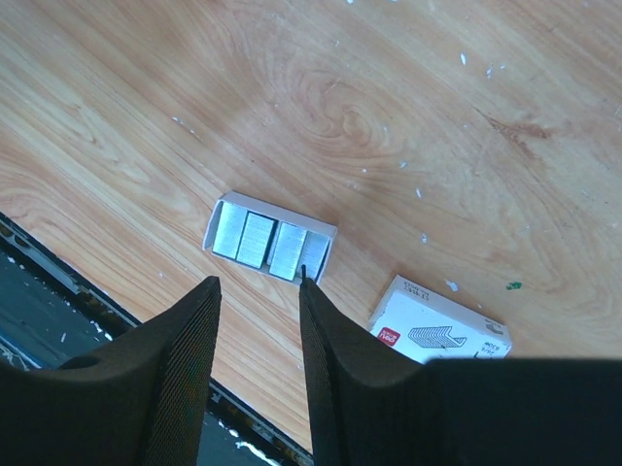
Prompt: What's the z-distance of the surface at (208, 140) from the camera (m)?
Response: 0.193 m.

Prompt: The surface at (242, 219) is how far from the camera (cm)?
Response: 19.0 cm.

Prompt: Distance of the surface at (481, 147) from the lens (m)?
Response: 0.172 m.

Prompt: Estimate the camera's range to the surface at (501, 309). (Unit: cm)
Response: 19.6 cm.

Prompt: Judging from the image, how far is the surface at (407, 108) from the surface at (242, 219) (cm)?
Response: 8.5 cm.

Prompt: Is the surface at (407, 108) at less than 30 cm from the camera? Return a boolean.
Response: True

